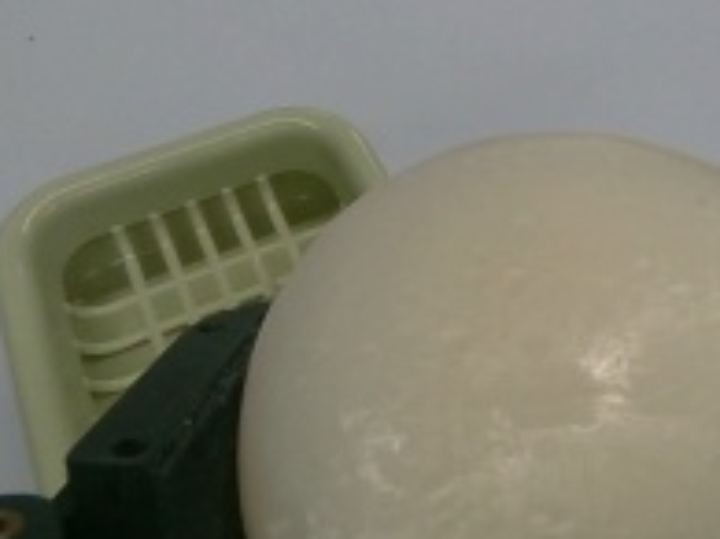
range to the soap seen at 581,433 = 2.4 inches
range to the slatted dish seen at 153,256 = 7.7 inches
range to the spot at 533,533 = 2.4 inches
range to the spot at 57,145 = 9.3 inches
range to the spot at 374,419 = 2.7 inches
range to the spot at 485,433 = 2.5 inches
